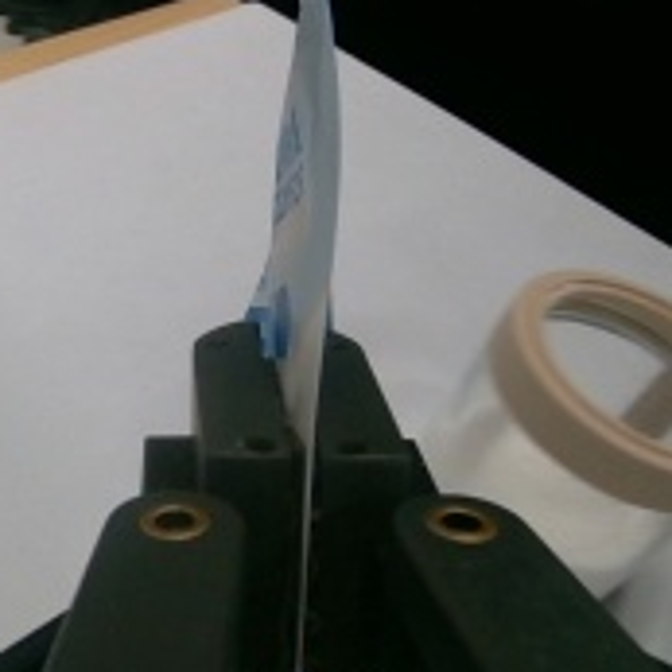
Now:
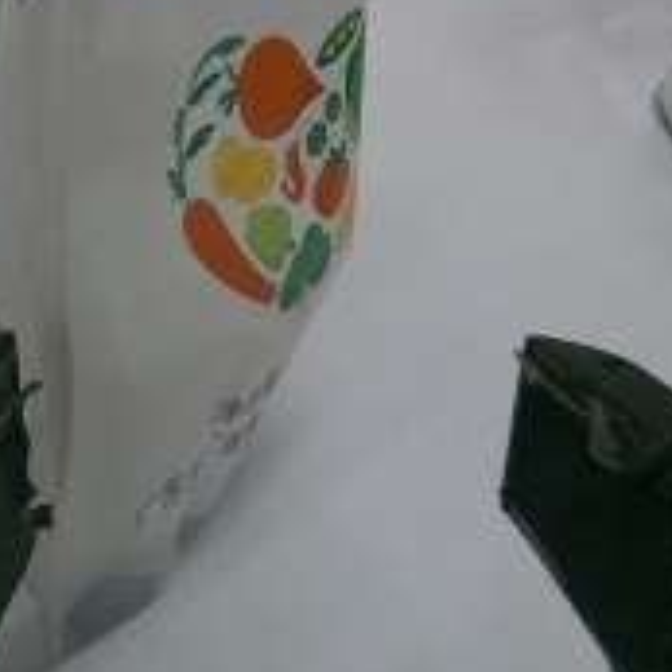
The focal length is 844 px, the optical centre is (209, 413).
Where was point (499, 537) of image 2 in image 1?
out of view
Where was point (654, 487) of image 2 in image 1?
on the gripper
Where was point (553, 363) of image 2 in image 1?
on the gripper
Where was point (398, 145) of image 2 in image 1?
out of view
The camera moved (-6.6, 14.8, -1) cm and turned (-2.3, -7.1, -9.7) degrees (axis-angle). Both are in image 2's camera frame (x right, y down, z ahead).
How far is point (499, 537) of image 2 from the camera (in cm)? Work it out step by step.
Same point in image 1: out of view, so can't triangulate
Depth ≈ 16.9 cm
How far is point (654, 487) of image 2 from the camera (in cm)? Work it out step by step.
Same point in image 1: it moves with the camera, so can't triangulate
Depth ≈ 8.0 cm
